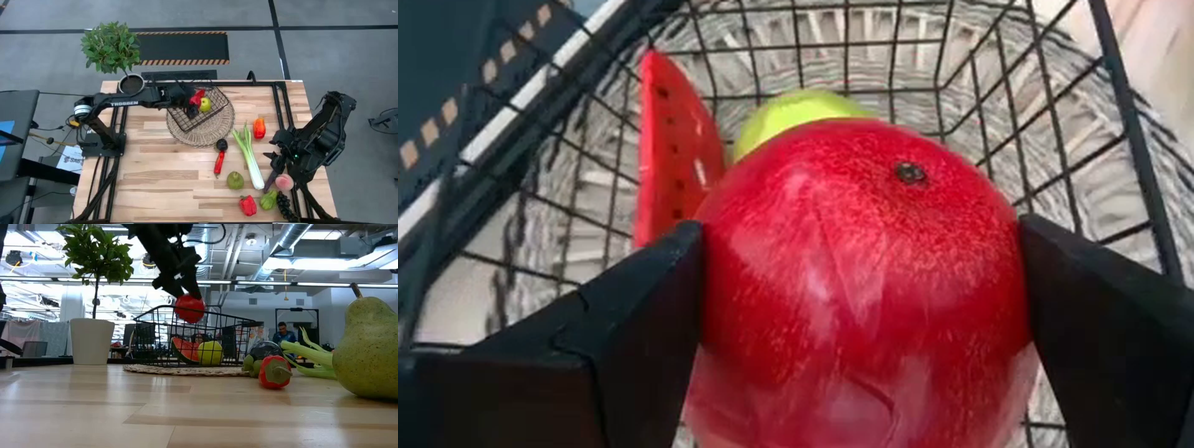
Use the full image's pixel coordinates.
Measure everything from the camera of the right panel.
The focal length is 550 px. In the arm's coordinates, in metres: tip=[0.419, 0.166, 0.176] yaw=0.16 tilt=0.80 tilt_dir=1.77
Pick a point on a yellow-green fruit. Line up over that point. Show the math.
Yellow-green fruit: pixel (797, 109)
Going straight down, the gripper lands at: (854, 245)
Error right in the image ≈ -0.017 m
Error up in the image ≈ 0.091 m
Image right, in the arm's axes = (cos(yaw), sin(yaw)) = (cos(0.16), sin(0.16)) = (0.987, 0.159)
Image up, in the arm's axes = (-sin(yaw), cos(yaw)) = (-0.159, 0.987)
Move = error right * image right + error up * image up = -0.017 * (0.987, 0.159) + 0.091 * (-0.159, 0.987) = (-0.031, 0.087) m
New position = tip + move = (0.419, 0.166) + (-0.031, 0.087) = (0.388, 0.253) m
Distance to move = sqrt((-0.031)^2 + 0.087^2) = 0.092 m
Lined up before moving (within 0.02 m)? 0.092 >= 0.02, so no
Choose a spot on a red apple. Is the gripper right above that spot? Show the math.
Red apple: pixel (860, 283)
Going straight down, the gripper lands at: (854, 245)
Error right in the image ≈ 0.000 m
Error up in the image ≈ -0.011 m
Image right, in the arm's axes = (cos(yaw), sin(yaw)) = (cos(0.16), sin(0.16)) = (0.987, 0.159)
Image up, in the arm's axes = (-sin(yaw), cos(yaw)) = (-0.159, 0.987)
Move = error right * image right + error up * image up = 0.000 * (0.987, 0.159) + (-0.011) * (-0.159, 0.987) = (0.002, -0.011) m
New position = tip + move = (0.419, 0.166) + (0.002, -0.011) = (0.421, 0.155) m
Distance to move = sqrt(0.002^2 + (-0.011)^2) = 0.011 m
Lined up (within 0.02 m)? 0.011 < 0.02, so yes
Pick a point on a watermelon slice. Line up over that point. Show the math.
Watermelon slice: pixel (671, 154)
Going straight down, the gripper lands at: (854, 245)
Error right in the image ≈ -0.074 m
Error up in the image ≈ 0.075 m
Image right, in the arm's axes = (cos(yaw), sin(yaw)) = (cos(0.16), sin(0.16)) = (0.987, 0.159)
Image up, in the arm's axes = (-sin(yaw), cos(yaw)) = (-0.159, 0.987)
Move = error right * image right + error up * image up = -0.074 * (0.987, 0.159) + 0.075 * (-0.159, 0.987) = (-0.085, 0.062) m
New position = tip + move = (0.419, 0.166) + (-0.085, 0.062) = (0.334, 0.228) m
Distance to move = sqrt((-0.085)^2 + 0.062^2) = 0.105 m
Lined up before moving (within 0.02 m)? 0.105 >= 0.02, so no
